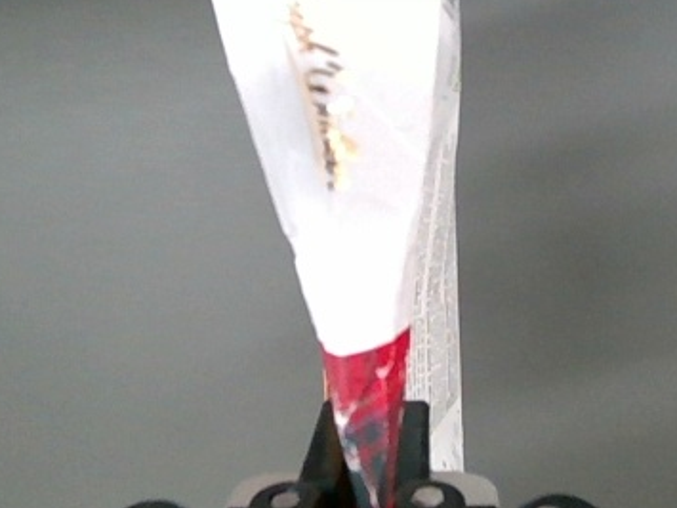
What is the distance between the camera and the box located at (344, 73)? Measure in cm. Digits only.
9.9
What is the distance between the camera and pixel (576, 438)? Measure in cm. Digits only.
51.3
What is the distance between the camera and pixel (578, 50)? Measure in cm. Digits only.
44.7
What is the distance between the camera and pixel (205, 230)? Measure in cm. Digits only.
48.9
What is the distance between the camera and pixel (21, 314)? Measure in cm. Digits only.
51.0
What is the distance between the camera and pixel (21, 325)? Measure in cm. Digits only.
51.2
